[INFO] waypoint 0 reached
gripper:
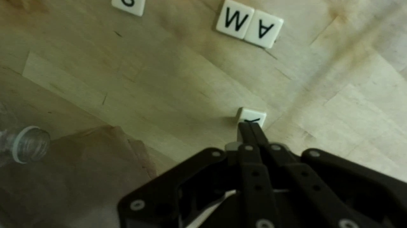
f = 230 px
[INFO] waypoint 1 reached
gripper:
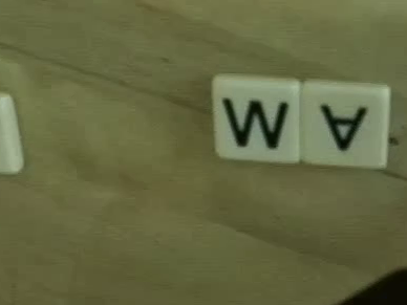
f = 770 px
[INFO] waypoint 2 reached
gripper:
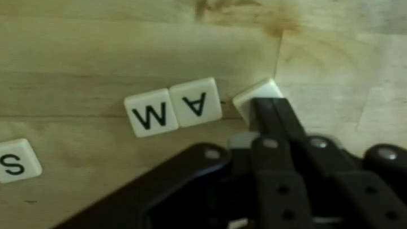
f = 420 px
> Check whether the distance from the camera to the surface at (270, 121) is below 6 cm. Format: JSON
{"estimate": false}
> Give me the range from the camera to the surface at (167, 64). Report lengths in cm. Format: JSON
{"estimate_cm": 16.2}
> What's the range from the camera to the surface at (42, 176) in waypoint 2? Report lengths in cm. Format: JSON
{"estimate_cm": 18.8}
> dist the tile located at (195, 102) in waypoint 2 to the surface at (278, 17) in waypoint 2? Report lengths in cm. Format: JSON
{"estimate_cm": 4.6}
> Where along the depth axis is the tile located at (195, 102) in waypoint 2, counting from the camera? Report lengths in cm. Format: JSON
{"estimate_cm": 16.9}
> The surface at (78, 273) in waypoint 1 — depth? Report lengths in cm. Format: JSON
{"estimate_cm": 20.5}
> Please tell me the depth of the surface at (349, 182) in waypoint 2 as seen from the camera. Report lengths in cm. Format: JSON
{"estimate_cm": 10.2}
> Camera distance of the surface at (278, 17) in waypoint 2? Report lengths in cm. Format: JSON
{"estimate_cm": 15.5}
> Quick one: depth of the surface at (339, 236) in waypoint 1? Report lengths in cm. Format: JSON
{"estimate_cm": 18.0}
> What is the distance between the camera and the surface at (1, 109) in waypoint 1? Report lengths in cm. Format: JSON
{"estimate_cm": 18.3}
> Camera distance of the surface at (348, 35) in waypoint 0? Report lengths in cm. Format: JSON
{"estimate_cm": 14.6}
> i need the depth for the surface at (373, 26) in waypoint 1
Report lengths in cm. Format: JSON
{"estimate_cm": 15.5}
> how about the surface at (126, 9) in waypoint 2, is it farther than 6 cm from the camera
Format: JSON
{"estimate": true}
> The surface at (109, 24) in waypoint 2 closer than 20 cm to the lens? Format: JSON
{"estimate": true}
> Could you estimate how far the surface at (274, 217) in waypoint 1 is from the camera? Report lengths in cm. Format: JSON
{"estimate_cm": 18.3}
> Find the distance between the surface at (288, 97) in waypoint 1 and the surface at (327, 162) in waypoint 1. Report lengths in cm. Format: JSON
{"estimate_cm": 1.7}
